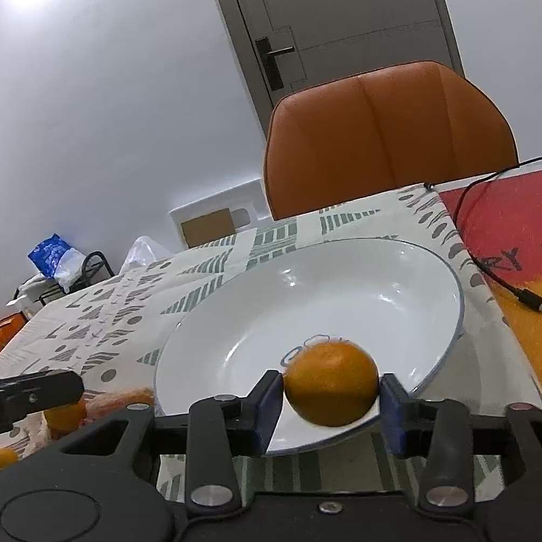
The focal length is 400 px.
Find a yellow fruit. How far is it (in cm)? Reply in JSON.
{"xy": [332, 381], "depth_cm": 12.0}
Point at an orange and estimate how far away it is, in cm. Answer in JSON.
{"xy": [64, 418], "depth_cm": 26.2}
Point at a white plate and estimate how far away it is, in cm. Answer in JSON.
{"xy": [389, 296], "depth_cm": 28.8}
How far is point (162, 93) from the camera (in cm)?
148.9
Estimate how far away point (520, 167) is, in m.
0.49
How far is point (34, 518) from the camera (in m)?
0.04
